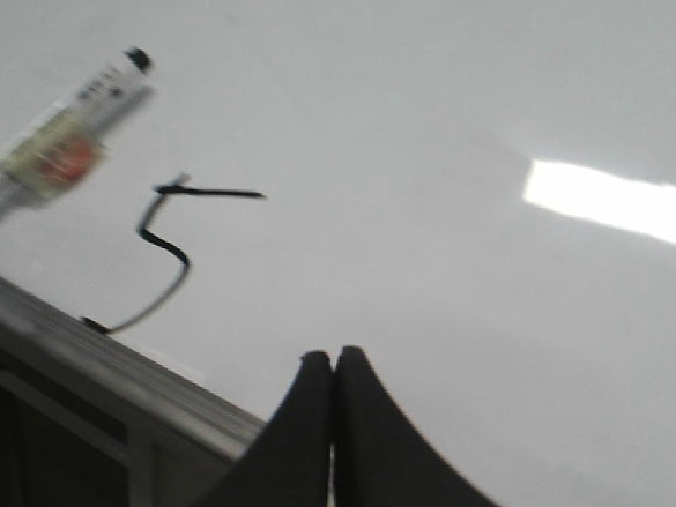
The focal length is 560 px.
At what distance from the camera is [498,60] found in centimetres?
26.4

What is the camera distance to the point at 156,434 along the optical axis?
252 millimetres

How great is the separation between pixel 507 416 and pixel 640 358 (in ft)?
0.169

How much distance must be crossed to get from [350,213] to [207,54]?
138 mm

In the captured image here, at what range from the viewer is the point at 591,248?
223mm

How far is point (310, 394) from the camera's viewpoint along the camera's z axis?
0.305ft

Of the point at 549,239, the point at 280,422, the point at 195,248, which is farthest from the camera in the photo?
the point at 195,248

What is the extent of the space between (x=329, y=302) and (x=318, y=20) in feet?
0.520

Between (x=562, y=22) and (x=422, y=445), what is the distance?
244mm

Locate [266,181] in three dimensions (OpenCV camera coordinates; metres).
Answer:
(-0.035, -0.035, 0.275)

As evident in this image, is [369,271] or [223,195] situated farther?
[223,195]

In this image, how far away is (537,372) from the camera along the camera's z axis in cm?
21.4

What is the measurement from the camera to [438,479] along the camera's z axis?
0.071m

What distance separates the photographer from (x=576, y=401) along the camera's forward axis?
0.208m

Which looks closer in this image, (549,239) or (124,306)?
(549,239)

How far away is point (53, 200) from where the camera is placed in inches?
12.17

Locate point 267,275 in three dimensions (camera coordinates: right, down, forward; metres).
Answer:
(-0.032, 0.010, 0.257)

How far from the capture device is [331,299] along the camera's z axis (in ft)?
0.804

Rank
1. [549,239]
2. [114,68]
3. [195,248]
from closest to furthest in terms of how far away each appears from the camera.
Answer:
[549,239] → [195,248] → [114,68]

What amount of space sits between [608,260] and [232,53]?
21.9 centimetres

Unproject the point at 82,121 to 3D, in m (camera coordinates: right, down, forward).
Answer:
(-0.137, -0.071, 0.305)

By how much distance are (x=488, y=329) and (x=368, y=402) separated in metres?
0.144
